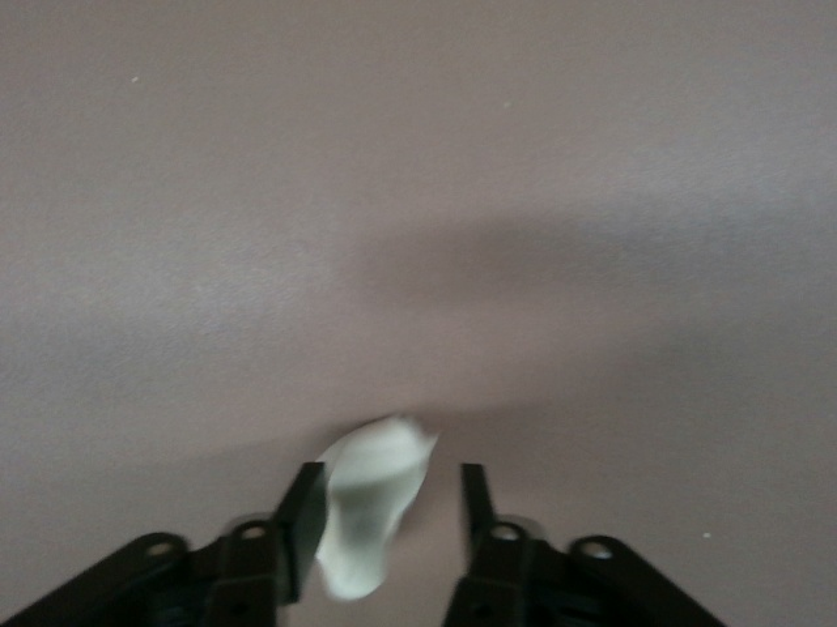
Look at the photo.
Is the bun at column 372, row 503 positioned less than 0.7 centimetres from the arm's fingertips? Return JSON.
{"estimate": false}
